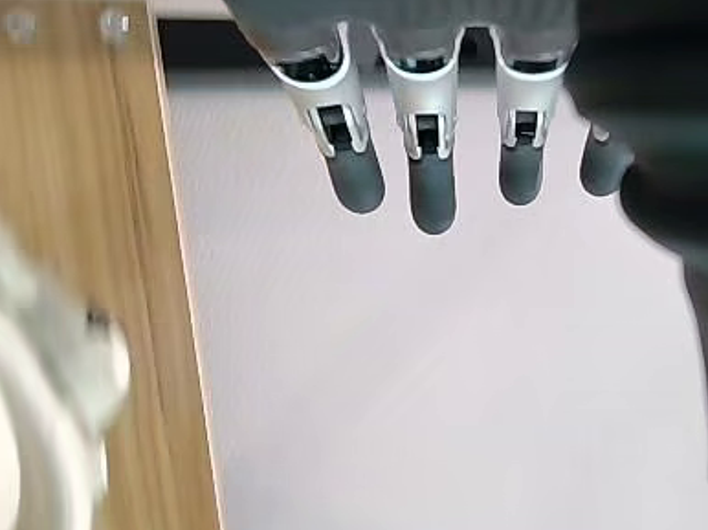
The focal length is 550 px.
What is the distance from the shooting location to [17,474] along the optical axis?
0.15m

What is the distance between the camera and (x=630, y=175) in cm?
6.3

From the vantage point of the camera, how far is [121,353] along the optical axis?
201 millimetres

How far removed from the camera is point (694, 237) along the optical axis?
5.5 centimetres

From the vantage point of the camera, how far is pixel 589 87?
0.06 m

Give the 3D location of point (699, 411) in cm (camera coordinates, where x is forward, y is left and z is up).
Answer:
(32.8, -22.8, -9.7)

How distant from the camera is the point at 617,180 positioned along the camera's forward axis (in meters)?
0.12

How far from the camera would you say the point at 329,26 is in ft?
0.27

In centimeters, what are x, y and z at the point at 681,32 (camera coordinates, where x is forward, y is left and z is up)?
(4.6, -2.9, 2.1)

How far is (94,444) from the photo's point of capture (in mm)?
171

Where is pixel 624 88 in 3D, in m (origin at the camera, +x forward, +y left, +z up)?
(0.052, -0.027, 0.018)

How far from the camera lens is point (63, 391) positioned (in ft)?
0.52
